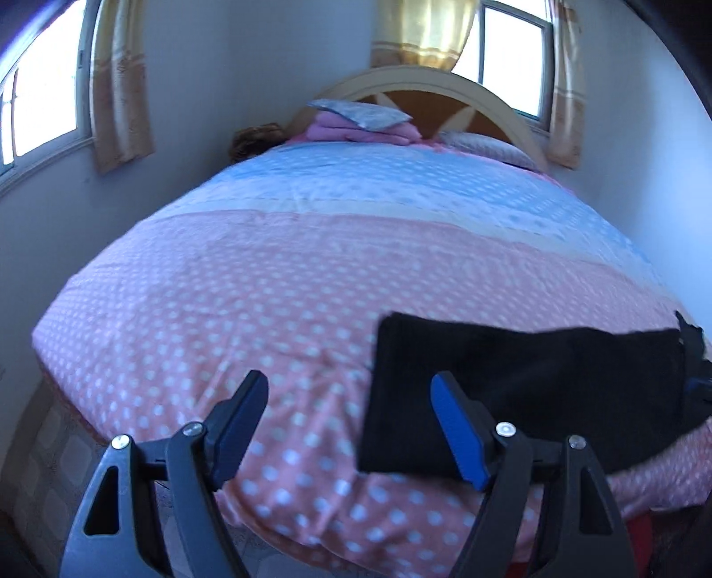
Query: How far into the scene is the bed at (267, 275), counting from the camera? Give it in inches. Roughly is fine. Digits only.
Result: 12
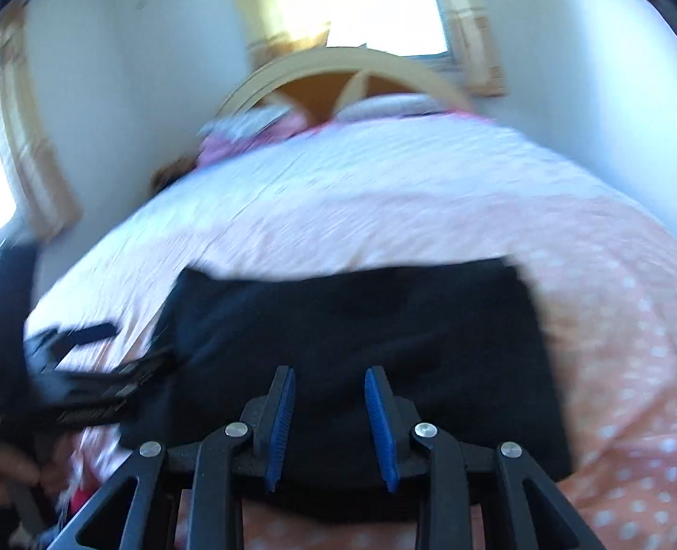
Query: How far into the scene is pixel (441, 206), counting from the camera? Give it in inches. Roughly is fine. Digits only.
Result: 14
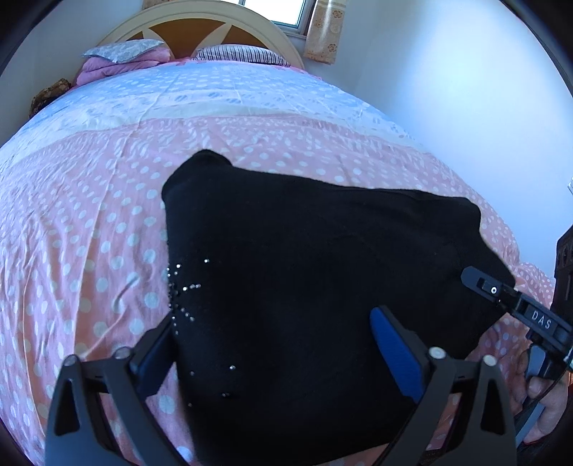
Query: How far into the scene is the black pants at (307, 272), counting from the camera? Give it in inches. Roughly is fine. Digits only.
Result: 4
